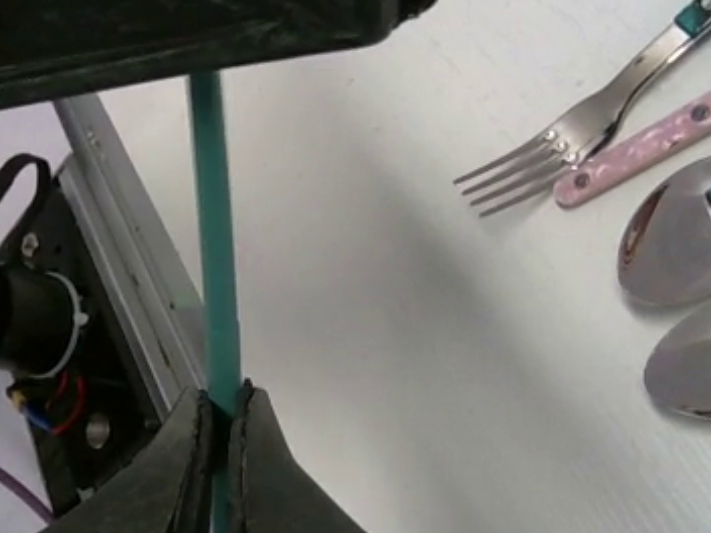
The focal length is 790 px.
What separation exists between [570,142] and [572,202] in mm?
26

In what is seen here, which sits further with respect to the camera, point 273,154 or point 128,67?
point 273,154

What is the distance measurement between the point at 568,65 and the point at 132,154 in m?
0.275

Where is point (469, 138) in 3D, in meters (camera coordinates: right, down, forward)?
(0.049, -0.056, 0.361)

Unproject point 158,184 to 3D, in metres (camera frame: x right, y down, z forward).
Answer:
(-0.119, -0.050, 0.474)

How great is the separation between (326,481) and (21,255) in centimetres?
28.9

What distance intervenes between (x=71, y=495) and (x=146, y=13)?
1.313ft

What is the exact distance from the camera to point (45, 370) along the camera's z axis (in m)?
0.449

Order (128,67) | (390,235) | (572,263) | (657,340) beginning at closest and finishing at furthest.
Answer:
(128,67) < (657,340) < (572,263) < (390,235)

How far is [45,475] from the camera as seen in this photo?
0.461 m

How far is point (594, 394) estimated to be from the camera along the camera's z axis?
30.7cm

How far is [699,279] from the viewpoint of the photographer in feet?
0.920

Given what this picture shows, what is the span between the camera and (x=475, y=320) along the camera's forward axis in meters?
0.340

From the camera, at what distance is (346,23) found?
0.319 feet

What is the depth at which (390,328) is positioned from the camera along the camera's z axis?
14.26 inches

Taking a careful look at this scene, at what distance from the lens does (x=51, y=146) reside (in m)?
0.536

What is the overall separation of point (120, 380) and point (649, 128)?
0.301 m

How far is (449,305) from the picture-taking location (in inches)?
13.71

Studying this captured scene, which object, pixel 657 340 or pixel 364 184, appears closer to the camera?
pixel 657 340

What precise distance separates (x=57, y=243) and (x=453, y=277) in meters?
0.283

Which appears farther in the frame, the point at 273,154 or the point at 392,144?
the point at 273,154

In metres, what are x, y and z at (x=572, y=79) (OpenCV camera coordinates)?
(0.088, -0.076, 0.340)

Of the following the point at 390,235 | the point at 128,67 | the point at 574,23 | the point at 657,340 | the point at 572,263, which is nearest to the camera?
the point at 128,67
